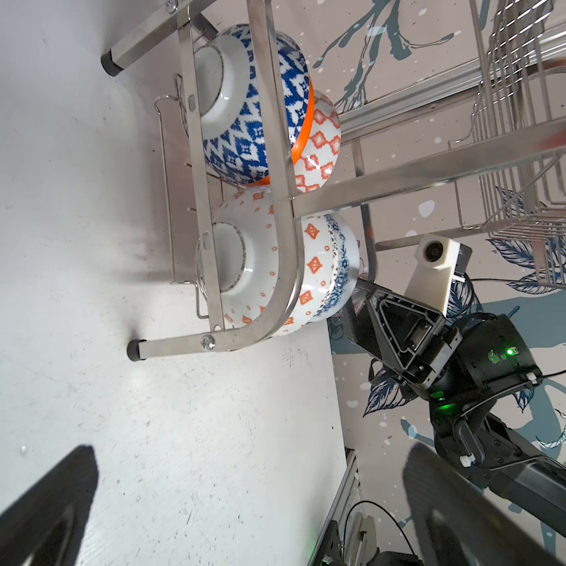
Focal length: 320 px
**Question:** What is the lateral distance, with direction, from the gripper tips to the dish rack near (516,144), in cm?
**Answer:** right 11.3

**Question:** Estimate the distance between the camera and the dish rack near (516,144). [cm]
**Answer:** 13.2

**Question:** The dish rack near (516,144) relative to the end effector axis, up/down, as seen from the wrist camera, in cm?
**Answer:** up 7.4

